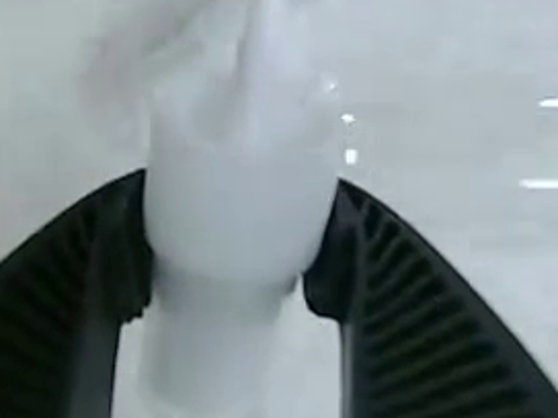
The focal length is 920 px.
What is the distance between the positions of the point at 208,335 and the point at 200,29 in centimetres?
8.0

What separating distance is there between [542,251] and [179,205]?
121mm

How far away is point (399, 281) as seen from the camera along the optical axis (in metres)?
0.116

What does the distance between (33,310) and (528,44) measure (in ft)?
0.418

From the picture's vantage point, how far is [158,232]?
0.425 ft

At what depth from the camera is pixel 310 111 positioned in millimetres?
127

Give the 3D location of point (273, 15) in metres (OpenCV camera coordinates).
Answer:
(-0.001, -0.039, 0.185)

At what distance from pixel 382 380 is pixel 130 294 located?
43 mm

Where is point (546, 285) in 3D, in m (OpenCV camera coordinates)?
(0.064, 0.018, 0.226)

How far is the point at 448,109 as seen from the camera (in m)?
0.202

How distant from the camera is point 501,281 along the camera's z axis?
8.90 inches

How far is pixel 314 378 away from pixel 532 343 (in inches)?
2.15

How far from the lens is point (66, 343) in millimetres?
103

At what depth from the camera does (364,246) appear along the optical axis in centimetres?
12.2

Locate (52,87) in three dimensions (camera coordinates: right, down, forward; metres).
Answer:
(-0.050, -0.027, 0.201)

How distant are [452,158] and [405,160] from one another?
0.035 ft

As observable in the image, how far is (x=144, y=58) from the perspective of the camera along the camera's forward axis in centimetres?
19.7

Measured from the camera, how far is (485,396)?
96mm
